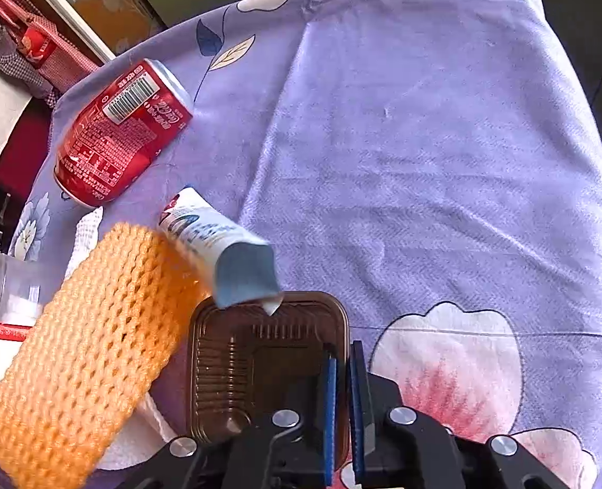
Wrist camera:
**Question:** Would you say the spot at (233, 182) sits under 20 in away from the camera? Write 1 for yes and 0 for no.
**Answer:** 1

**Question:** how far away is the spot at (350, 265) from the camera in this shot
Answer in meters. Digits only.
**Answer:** 0.146

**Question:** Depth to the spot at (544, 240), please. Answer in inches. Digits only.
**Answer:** 4.7

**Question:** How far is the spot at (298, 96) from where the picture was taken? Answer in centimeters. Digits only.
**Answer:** 20.2

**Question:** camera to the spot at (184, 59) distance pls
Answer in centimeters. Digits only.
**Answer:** 29.0

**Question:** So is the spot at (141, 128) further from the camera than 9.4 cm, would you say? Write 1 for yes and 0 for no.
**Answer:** 1

